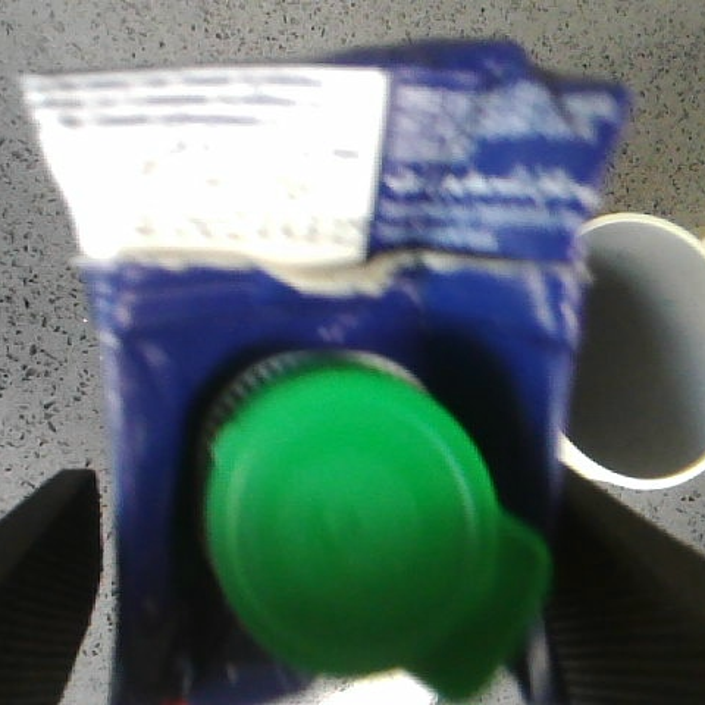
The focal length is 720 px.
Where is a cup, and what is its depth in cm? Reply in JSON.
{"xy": [661, 389], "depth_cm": 24.8}
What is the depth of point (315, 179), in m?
0.09
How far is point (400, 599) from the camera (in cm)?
8.1
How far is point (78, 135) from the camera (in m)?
0.09
